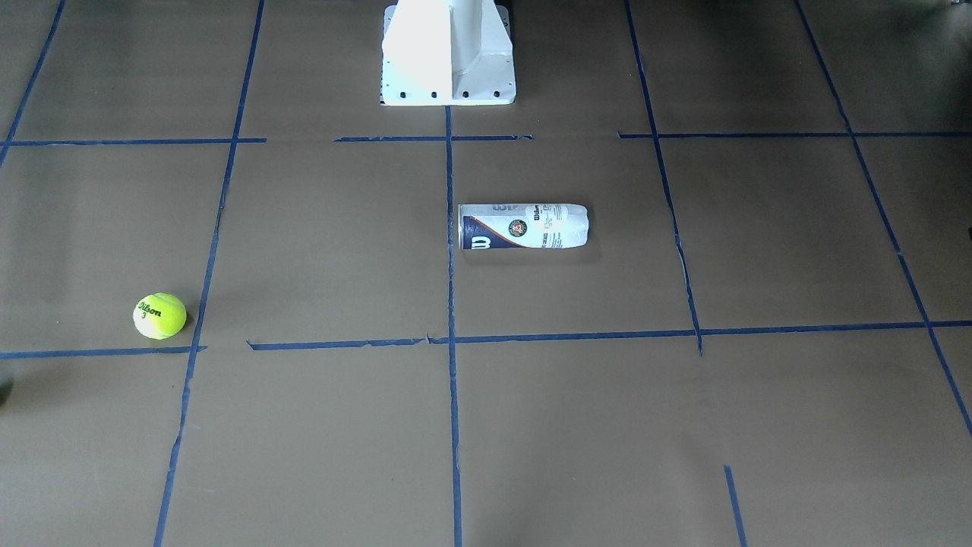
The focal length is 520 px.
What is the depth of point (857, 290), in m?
0.90
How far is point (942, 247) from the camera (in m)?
0.95
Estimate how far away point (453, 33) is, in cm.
94.8
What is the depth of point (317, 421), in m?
0.78
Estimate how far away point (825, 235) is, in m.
0.94
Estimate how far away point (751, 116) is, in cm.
105.7
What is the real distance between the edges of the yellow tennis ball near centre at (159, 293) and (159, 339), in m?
0.07
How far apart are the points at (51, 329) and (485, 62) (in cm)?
87.9
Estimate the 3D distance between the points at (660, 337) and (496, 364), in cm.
27.0
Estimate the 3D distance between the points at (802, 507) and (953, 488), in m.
0.24
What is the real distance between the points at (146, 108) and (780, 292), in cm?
119.4
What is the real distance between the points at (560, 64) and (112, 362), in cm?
95.9
